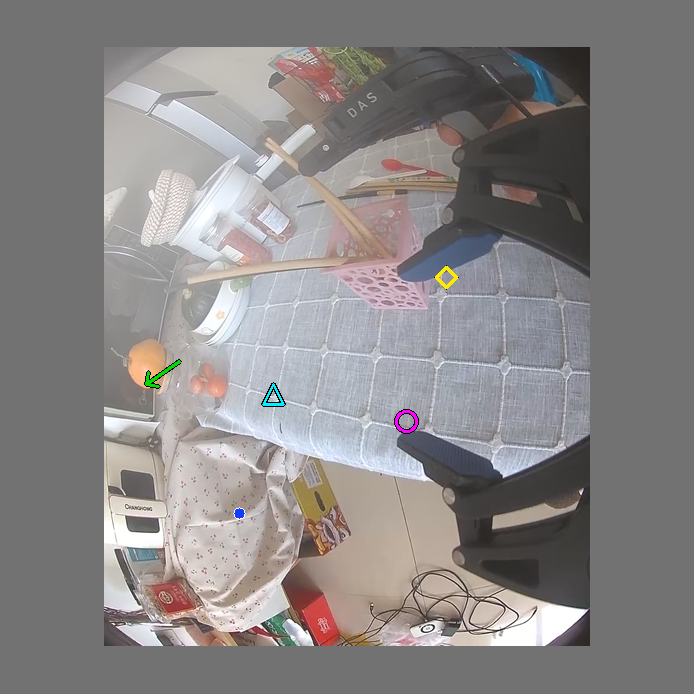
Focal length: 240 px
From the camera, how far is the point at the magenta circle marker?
approximately 222 millimetres
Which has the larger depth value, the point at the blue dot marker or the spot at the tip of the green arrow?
the point at the blue dot marker
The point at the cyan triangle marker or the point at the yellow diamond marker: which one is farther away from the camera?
the point at the cyan triangle marker
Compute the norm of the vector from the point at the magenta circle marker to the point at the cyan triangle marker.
approximately 193 millimetres
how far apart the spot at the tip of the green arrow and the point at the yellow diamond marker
approximately 450 millimetres
